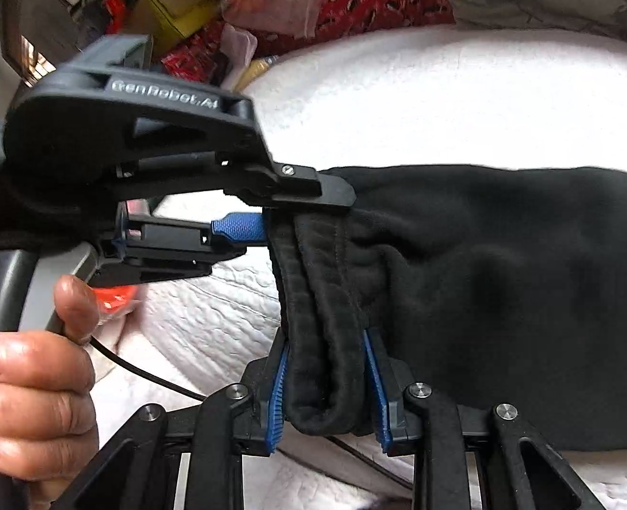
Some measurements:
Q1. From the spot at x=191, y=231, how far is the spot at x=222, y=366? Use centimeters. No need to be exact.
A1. 15 centimetres

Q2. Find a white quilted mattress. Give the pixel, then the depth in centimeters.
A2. x=461, y=89, 24 centimetres

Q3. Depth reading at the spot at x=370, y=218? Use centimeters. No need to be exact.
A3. 15 centimetres

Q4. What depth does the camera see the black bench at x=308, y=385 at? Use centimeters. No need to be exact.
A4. The camera can't see the black bench from here.

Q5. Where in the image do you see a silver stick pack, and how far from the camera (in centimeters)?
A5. I don't see the silver stick pack anywhere in the frame.

